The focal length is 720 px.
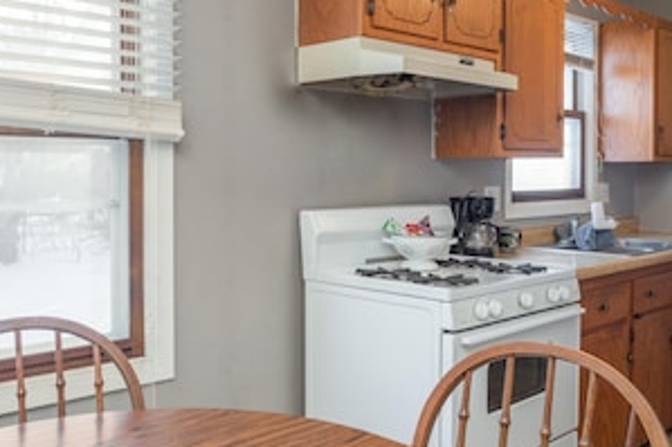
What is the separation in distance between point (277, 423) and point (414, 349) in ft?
2.97

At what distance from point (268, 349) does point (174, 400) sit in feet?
1.23

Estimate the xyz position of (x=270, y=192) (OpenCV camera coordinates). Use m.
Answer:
(-0.22, -0.11, 2.48)

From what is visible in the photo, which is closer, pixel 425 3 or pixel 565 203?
pixel 425 3

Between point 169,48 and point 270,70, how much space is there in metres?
0.40

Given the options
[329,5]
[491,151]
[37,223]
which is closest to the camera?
[37,223]

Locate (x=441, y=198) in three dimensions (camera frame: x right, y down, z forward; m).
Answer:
(0.47, -0.11, 3.18)

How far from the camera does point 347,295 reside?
2.40 m

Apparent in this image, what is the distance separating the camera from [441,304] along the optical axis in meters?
2.12

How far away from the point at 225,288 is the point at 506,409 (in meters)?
1.29

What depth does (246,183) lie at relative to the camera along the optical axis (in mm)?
2407

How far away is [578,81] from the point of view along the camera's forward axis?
4.14m

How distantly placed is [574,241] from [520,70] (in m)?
1.12

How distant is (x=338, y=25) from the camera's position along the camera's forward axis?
7.83 feet

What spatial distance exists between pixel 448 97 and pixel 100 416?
2.10 meters

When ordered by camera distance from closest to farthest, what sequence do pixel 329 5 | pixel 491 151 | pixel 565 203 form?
1. pixel 329 5
2. pixel 491 151
3. pixel 565 203

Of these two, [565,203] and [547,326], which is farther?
[565,203]

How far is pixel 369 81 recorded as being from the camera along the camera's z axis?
2.50m

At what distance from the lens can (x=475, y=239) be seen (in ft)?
9.93

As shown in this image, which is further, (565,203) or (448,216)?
(565,203)

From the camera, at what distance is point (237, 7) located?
235 centimetres

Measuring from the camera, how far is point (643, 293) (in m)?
3.18

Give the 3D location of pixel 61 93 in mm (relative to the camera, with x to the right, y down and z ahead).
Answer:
(-728, -348, 1918)
